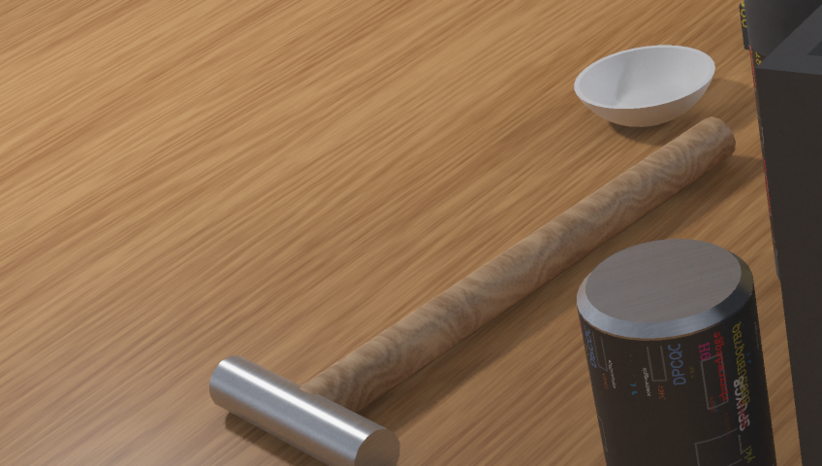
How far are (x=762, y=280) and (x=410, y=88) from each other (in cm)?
34.8

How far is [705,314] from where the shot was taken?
2.105 ft

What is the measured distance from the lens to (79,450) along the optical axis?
86.9 cm

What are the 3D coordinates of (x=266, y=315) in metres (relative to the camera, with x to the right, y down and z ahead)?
(-0.077, 0.043, 0.945)

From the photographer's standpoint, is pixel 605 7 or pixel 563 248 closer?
pixel 563 248

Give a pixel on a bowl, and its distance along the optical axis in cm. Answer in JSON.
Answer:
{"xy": [646, 84], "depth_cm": 107.9}

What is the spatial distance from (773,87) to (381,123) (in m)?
0.557

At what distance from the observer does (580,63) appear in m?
1.138

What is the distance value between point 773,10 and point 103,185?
19.35 inches

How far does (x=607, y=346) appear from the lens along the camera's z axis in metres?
0.654

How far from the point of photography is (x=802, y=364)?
2.077 feet

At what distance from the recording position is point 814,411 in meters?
0.641

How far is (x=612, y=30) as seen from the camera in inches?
46.16

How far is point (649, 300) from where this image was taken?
65.5 cm

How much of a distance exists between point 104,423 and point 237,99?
1.196ft

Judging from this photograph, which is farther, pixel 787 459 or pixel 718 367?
pixel 787 459

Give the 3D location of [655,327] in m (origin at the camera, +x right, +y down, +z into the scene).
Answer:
(0.088, 0.034, 0.642)

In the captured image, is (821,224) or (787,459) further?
(787,459)
